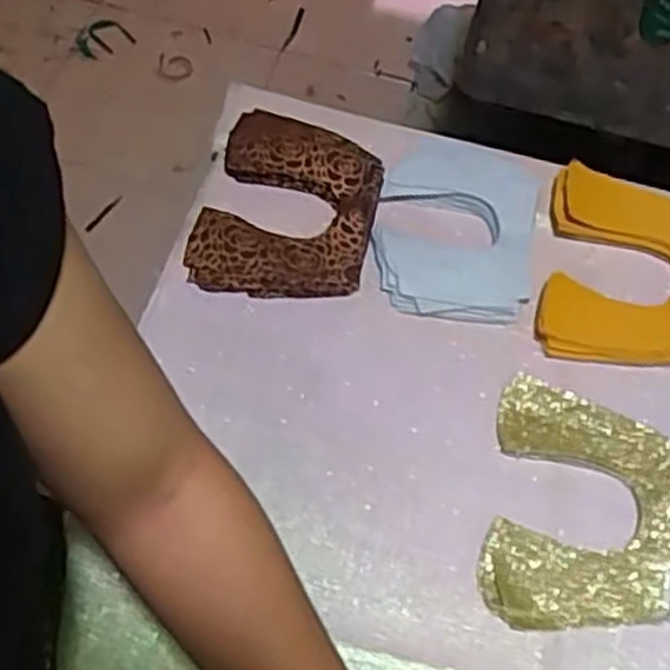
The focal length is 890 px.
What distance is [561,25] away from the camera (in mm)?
864

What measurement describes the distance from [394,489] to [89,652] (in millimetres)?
227

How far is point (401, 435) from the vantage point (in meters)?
0.654

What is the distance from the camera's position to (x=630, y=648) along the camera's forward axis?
22.97 inches

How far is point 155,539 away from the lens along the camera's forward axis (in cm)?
39.3

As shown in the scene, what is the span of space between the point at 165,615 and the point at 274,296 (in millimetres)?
327

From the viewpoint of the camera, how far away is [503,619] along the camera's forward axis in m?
0.586

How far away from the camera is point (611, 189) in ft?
2.425

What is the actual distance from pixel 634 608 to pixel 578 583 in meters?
0.039

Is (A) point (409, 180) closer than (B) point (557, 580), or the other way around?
(B) point (557, 580)

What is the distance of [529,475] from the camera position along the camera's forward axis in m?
0.637

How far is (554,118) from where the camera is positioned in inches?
32.91

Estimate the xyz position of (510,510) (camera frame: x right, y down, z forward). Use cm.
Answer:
(12.1, 12.1, 62.5)

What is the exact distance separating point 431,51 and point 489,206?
1170mm

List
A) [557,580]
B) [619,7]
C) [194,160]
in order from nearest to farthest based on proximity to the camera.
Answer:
[557,580] < [619,7] < [194,160]

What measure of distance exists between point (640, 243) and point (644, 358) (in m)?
0.101

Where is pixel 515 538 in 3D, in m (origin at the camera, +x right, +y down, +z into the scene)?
(0.122, 0.137, 0.609)

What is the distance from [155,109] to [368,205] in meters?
1.199

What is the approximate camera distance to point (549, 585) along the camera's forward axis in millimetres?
592

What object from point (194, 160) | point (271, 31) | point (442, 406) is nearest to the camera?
point (442, 406)

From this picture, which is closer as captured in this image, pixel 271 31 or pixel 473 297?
pixel 473 297

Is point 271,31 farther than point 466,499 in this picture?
Yes

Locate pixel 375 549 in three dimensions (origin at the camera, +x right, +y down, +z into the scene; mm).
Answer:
(27, 145, 611)
